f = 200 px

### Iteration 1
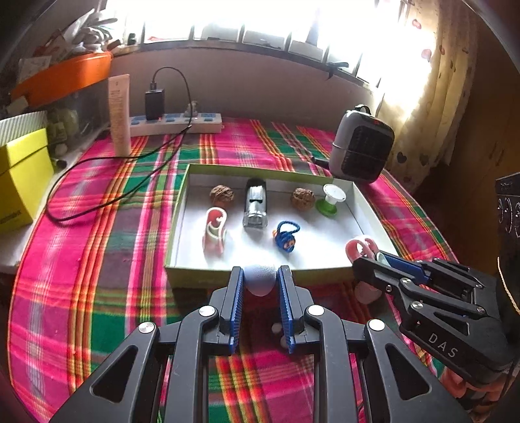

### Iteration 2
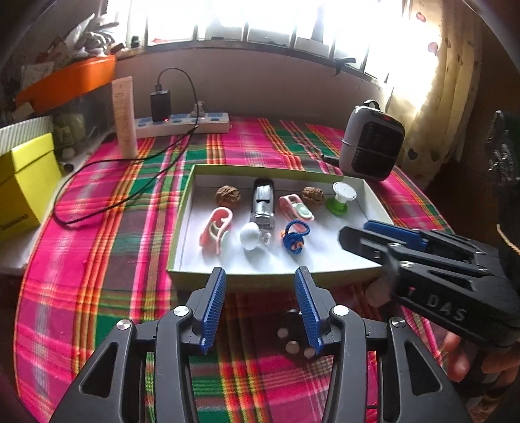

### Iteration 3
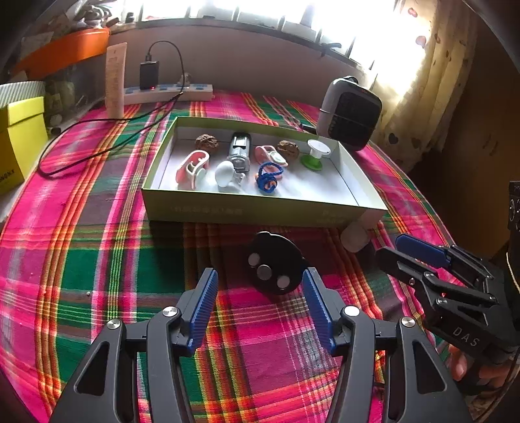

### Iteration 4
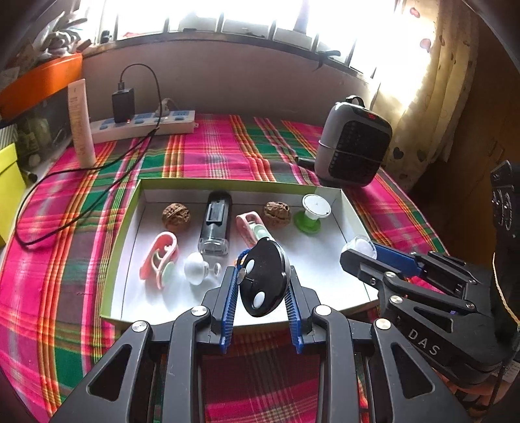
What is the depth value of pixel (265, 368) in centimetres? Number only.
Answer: 12.4
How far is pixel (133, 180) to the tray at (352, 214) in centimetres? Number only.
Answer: 28.3
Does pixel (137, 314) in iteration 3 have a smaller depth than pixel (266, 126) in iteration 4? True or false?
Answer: true
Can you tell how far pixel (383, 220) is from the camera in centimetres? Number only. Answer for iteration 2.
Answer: 22.2
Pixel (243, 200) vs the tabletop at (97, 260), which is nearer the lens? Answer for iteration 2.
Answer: tabletop at (97, 260)
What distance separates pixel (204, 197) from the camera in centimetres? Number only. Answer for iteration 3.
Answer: 14.2
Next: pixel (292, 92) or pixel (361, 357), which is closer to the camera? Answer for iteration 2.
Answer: pixel (361, 357)
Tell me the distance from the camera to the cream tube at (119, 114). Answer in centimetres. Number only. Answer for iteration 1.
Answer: 22.7
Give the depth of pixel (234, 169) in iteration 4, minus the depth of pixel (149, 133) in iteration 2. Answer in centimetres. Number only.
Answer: -6.6
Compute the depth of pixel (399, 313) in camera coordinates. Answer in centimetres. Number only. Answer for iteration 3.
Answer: 14.9
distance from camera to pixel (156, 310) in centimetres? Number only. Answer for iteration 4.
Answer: 13.4
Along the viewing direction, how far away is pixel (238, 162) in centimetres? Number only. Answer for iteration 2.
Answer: 30.8
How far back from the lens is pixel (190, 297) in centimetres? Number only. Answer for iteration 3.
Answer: 8.6
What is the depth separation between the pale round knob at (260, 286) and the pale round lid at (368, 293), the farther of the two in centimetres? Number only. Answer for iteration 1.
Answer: 6.7
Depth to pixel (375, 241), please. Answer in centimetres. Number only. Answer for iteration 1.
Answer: 22.9
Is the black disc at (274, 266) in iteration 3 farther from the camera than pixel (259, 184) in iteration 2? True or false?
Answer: false
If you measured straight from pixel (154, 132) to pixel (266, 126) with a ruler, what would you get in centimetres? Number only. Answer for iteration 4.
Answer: 25.1
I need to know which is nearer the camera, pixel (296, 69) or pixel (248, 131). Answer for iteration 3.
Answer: pixel (248, 131)
